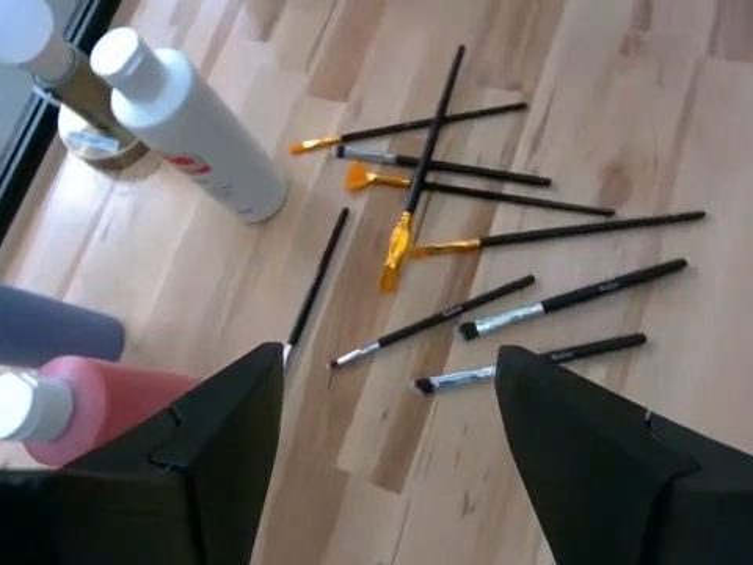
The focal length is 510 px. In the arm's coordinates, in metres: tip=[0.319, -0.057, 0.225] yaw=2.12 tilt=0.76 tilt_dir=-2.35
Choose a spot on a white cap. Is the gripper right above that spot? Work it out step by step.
White cap: pixel (27, 402)
Going straight down, the gripper lands at: (437, 449)
Error right in the picture ≈ -0.152 m
Error up in the picture ≈ 0.009 m
Picture right, in the arm's axes = (cos(yaw), sin(yaw)) = (cos(2.12), sin(2.12)) = (-0.522, 0.853)
Picture up, in the arm's axes = (-sin(yaw), cos(yaw)) = (-0.853, -0.522)
Move = error right × picture right + error up × picture up = -0.152 × (-0.522, 0.853) + 0.009 × (-0.853, -0.522) = (0.072, -0.134) m
Target = tip + move = (0.319, -0.057) + (0.072, -0.134) = (0.391, -0.191) m
Distance to move = √(0.072² + (-0.134)²) = 0.152 m
Lined up (within 0.02 m)? 0.152 ≥ 0.02, so no
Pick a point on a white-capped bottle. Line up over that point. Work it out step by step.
White-capped bottle: pixel (170, 109)
Going straight down, the gripper lands at: (437, 449)
Error right in the picture ≈ -0.118 m
Error up in the picture ≈ 0.158 m
Picture right, in the arm's axes = (cos(yaw), sin(yaw)) = (cos(2.12), sin(2.12)) = (-0.522, 0.853)
Picture up, in the arm's axes = (-sin(yaw), cos(yaw)) = (-0.853, -0.522)
Move = error right × picture right + error up × picture up = -0.118 × (-0.522, 0.853) + 0.158 × (-0.853, -0.522) = (-0.073, -0.183) m
Target = tip + move = (0.319, -0.057) + (-0.073, -0.183) = (0.246, -0.240) m
Distance to move = √((-0.073)² + (-0.183)²) = 0.197 m
Lined up already (within 0.02 m)? 0.197 ≥ 0.02, so no
